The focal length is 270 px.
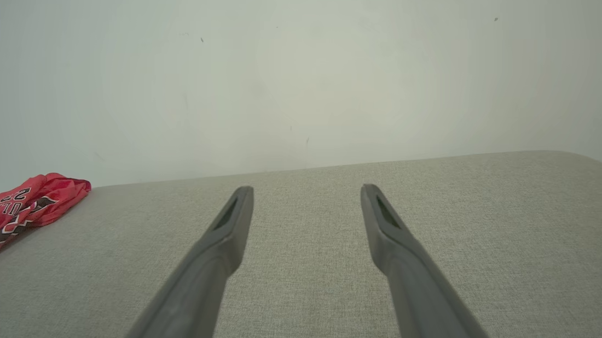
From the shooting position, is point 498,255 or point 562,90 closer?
point 498,255

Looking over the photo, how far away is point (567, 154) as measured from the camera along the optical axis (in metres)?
0.41

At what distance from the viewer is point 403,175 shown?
1.284ft

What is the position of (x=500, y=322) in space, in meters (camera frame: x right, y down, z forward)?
(0.144, 0.112, 0.184)

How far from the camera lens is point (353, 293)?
8.88 inches

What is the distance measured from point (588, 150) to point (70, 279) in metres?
0.90

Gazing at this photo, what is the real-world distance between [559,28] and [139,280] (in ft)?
2.47

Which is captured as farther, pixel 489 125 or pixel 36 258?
pixel 489 125

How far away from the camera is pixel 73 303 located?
270mm

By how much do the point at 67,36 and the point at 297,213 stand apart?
0.69 m

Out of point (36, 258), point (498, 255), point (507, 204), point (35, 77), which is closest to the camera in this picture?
point (498, 255)

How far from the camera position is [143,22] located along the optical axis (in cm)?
56.6

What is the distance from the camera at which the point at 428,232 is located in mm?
270

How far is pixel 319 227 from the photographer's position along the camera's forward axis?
1.001 ft

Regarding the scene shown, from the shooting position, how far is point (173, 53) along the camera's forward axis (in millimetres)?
583

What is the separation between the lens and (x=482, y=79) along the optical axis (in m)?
0.50

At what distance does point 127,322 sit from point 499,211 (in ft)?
1.26

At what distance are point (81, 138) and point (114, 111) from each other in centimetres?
14.4

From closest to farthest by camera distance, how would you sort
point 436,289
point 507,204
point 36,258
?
point 436,289 → point 507,204 → point 36,258

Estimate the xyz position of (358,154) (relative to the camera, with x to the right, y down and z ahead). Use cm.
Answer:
(13.2, -3.3, 60.9)

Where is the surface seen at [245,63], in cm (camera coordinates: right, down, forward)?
(-11.6, -22.3, 56.6)

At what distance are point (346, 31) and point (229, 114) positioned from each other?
1.013 feet

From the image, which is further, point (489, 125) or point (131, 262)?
point (489, 125)
